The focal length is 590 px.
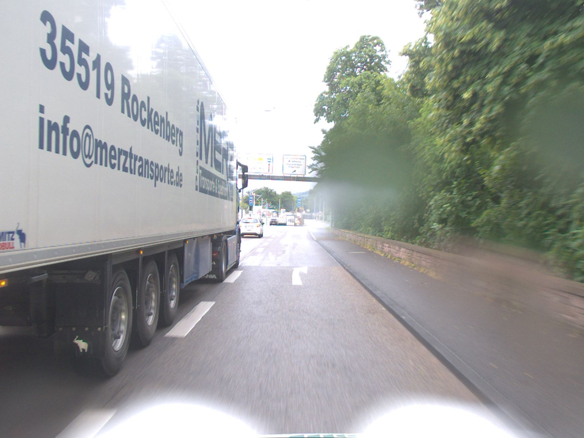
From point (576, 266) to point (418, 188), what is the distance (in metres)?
10.4

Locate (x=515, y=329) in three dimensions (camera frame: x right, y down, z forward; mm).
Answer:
(2968, 1391, 7768)

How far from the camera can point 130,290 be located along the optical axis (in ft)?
19.9

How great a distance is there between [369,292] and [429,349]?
5.25 metres

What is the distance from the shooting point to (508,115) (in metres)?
10.5

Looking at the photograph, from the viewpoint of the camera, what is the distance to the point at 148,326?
23.6 feet

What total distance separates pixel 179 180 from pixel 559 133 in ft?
20.3

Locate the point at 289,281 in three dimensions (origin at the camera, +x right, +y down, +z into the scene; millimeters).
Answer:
(-49, 1420, 13952)

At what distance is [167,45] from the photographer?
23.5ft

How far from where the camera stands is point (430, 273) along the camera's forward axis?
1526 cm

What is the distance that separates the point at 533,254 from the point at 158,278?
26.0 ft

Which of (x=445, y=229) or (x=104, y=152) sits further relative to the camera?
(x=445, y=229)

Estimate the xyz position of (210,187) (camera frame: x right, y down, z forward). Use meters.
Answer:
(-1.50, -0.57, 10.93)

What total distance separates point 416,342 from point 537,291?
272 cm

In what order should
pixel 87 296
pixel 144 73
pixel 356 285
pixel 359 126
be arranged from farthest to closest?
pixel 359 126
pixel 356 285
pixel 144 73
pixel 87 296

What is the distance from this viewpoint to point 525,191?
11458 mm

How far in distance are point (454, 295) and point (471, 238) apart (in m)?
5.94

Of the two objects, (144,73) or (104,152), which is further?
(144,73)

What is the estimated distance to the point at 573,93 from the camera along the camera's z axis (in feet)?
29.4

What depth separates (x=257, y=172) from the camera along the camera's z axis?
67002 millimetres

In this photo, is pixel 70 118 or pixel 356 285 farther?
pixel 356 285

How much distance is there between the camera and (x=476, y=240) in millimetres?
16426

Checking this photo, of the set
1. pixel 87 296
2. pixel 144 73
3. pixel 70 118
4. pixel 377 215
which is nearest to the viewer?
pixel 70 118
